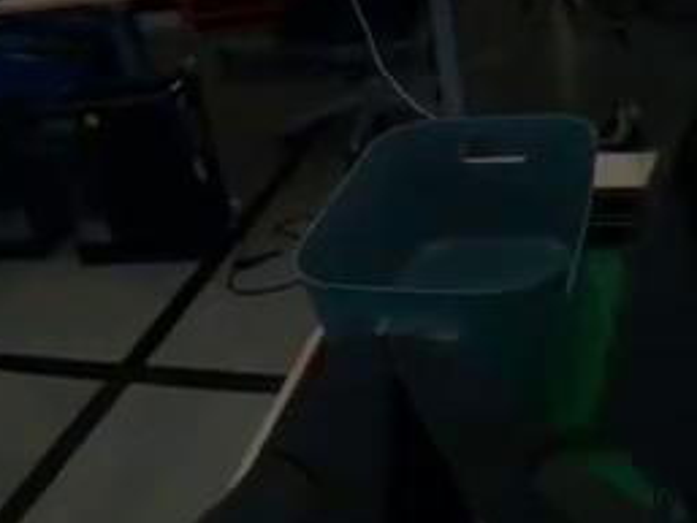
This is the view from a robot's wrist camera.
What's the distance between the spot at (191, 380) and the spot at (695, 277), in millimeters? 2049 mm
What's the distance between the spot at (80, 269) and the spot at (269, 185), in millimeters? 719 mm
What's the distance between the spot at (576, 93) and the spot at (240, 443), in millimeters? 1709 mm
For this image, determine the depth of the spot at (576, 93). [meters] 2.94 m
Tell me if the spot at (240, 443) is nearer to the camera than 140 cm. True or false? false
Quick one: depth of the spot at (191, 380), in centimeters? 216 cm
